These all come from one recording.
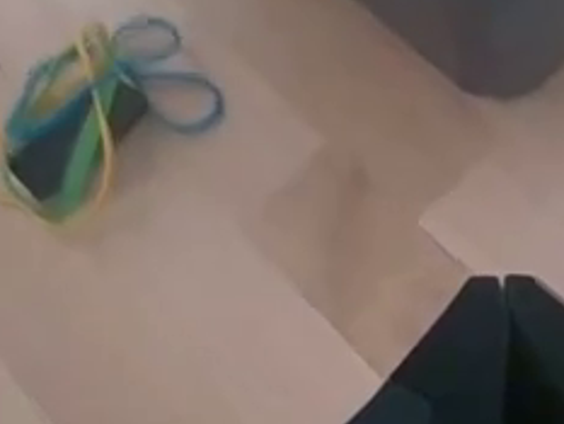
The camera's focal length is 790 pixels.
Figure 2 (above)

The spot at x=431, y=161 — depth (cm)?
Roughly 29.0 cm from the viewpoint.

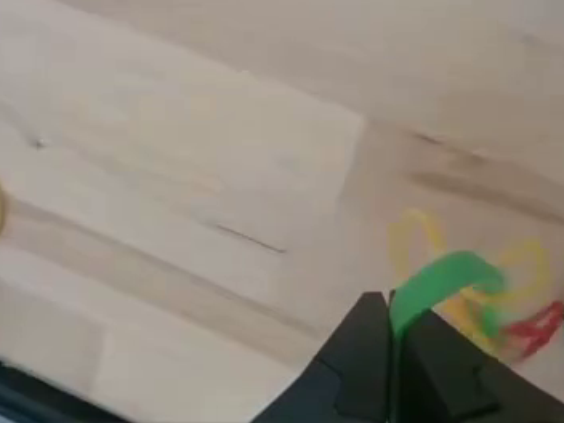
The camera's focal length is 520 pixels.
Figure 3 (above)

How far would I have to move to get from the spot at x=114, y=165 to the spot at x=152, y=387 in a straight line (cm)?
It comes to 11.1 cm.

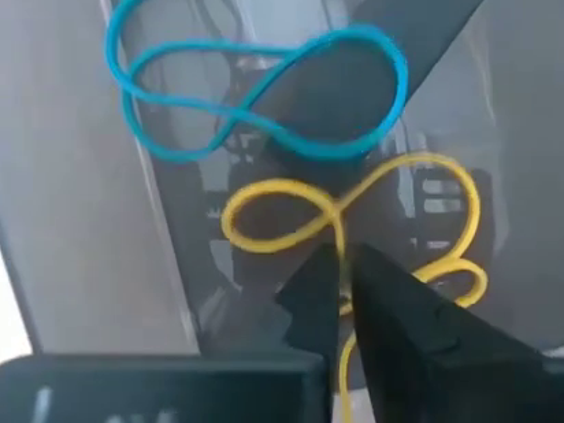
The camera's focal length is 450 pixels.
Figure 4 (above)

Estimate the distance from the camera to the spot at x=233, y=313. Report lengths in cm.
Roughly 12.1 cm.

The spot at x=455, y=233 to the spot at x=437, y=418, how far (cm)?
It's about 6.5 cm.

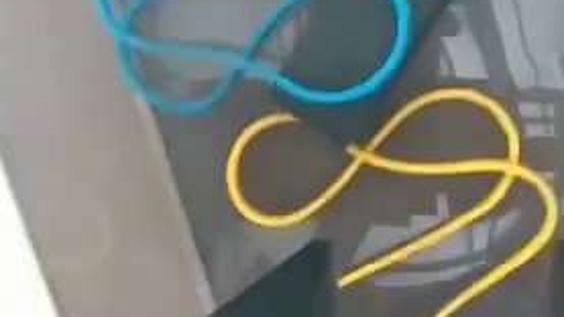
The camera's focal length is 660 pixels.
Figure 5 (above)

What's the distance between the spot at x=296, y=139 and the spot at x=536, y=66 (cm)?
Just about 5.8 cm.

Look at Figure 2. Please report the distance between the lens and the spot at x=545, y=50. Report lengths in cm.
About 26.2 cm from the camera.

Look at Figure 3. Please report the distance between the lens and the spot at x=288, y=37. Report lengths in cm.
About 20.8 cm.

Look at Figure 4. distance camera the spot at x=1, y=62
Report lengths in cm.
It's 11.0 cm away.

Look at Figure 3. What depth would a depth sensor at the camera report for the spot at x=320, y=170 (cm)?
The camera is 21.5 cm from the spot at x=320, y=170.

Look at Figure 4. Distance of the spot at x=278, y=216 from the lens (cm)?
Approximately 11.5 cm.

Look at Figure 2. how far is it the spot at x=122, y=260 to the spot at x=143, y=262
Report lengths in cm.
Around 0.9 cm.

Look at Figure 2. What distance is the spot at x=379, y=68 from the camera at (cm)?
31.1 cm, roughly.

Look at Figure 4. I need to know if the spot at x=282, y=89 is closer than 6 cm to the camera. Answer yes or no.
No

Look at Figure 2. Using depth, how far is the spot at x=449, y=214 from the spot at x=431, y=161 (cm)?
approx 2.3 cm

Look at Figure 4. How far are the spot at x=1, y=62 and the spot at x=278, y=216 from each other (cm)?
About 7.9 cm.

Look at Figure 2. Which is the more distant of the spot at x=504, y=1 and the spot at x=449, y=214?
Probably the spot at x=449, y=214.

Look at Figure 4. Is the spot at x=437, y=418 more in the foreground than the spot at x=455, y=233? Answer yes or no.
Yes

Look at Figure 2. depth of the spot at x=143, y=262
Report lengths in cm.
The camera is 30.5 cm from the spot at x=143, y=262.

